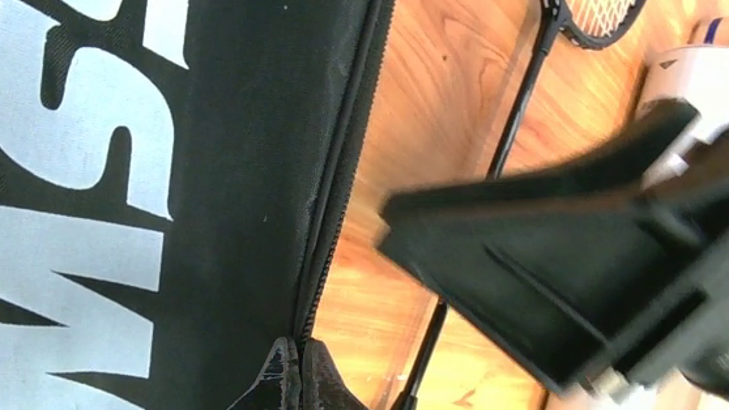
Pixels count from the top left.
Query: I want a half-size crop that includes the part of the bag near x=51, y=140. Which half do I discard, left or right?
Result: right
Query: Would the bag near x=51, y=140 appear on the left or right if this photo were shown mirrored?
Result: right
